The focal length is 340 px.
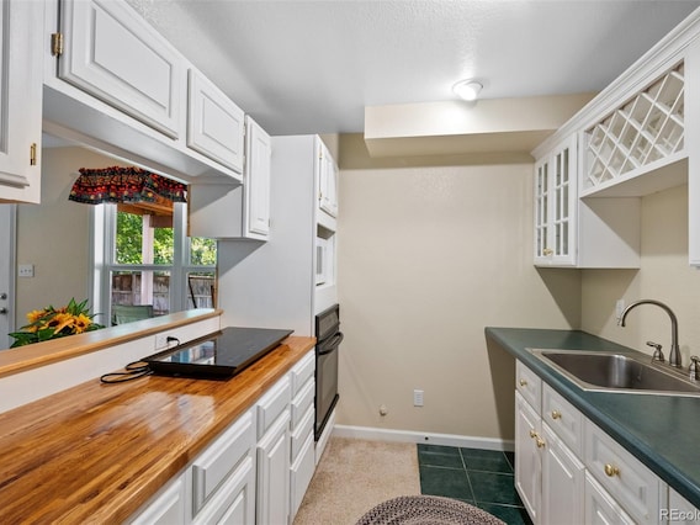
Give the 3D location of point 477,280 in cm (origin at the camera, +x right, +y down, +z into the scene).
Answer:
(99, 14, 267)

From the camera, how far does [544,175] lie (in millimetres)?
2484

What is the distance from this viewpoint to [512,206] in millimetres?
2644

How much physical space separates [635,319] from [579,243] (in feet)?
1.73

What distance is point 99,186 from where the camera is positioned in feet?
9.53

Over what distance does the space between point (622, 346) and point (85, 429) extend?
8.51ft

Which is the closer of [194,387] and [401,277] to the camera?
[194,387]

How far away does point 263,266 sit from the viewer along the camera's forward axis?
7.14ft

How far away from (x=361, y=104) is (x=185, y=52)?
3.64 feet

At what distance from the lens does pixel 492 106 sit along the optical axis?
7.47 ft

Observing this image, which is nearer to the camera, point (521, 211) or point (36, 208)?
point (521, 211)

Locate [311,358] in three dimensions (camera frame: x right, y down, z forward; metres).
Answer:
(-0.23, 0.56, 2.00)

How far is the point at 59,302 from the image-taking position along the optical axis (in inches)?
126

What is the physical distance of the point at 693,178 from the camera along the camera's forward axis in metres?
1.18

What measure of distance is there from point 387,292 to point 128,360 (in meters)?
1.84

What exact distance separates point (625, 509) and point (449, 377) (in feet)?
5.46

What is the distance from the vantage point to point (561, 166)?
2.22m

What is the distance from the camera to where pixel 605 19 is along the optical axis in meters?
1.56

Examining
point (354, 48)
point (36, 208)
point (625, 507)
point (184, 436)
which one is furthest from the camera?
point (36, 208)

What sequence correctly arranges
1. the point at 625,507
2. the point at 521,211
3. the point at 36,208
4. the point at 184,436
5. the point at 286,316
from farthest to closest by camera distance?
the point at 36,208, the point at 521,211, the point at 286,316, the point at 625,507, the point at 184,436

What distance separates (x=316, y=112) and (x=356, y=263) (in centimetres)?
119

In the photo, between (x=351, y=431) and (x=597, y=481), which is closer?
(x=597, y=481)

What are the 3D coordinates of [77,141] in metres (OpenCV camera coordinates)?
(-0.94, -0.42, 1.16)
